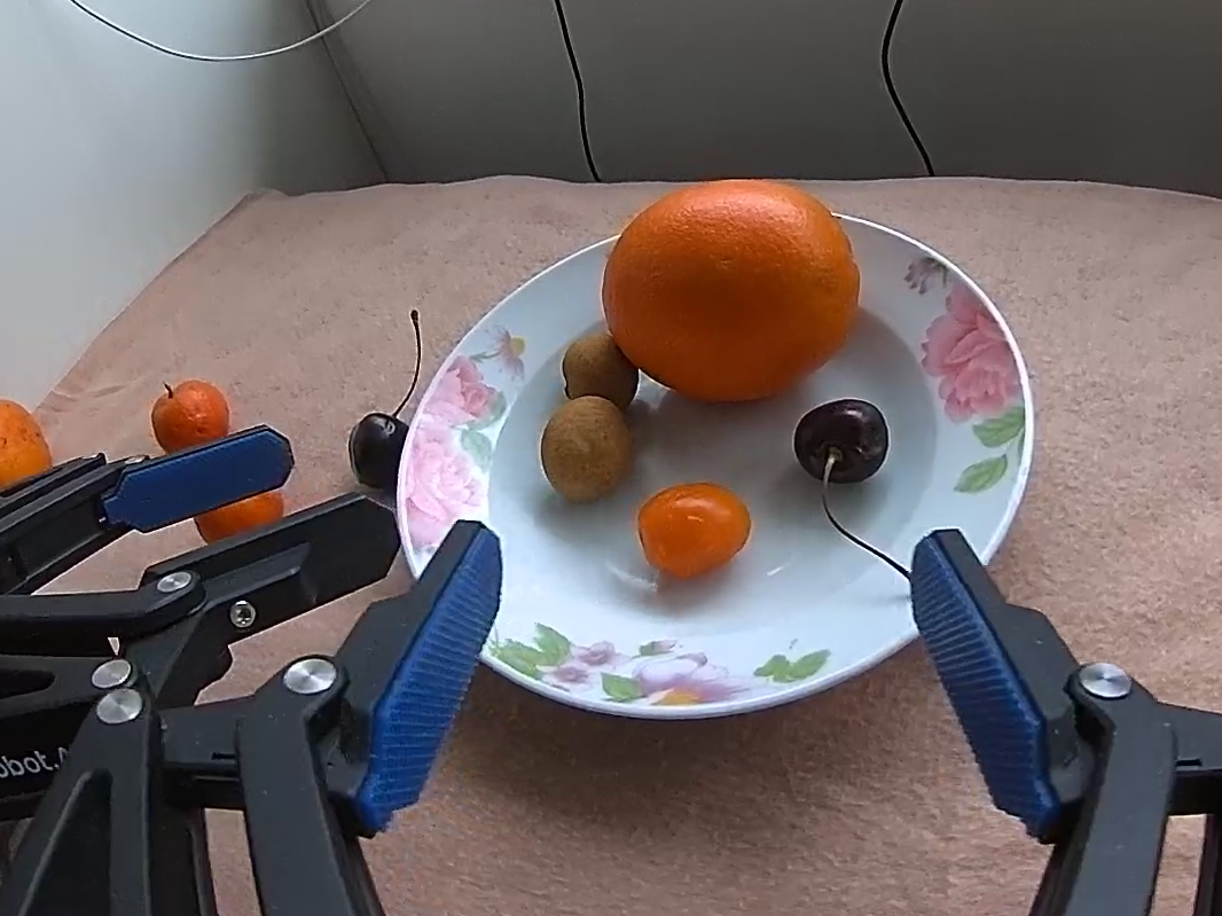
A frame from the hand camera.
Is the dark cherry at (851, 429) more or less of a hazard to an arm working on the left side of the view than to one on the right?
Less.

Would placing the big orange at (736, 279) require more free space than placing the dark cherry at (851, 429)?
Yes.

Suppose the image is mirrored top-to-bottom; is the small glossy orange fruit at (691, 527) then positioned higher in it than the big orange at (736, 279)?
Yes.

